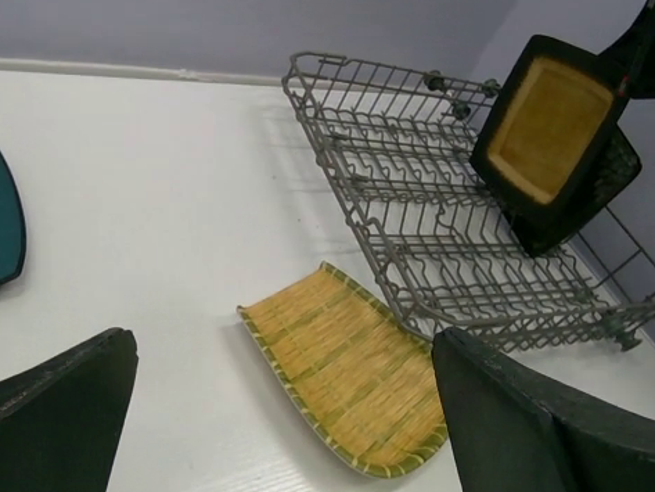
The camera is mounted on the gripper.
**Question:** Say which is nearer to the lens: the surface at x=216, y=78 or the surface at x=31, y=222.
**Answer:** The surface at x=31, y=222

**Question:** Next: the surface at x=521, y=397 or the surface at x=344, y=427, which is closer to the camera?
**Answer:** The surface at x=521, y=397

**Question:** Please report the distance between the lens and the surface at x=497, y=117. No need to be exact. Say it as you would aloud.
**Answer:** Seventy-four centimetres

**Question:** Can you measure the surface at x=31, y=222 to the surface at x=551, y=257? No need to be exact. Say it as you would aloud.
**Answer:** Sixty-eight centimetres

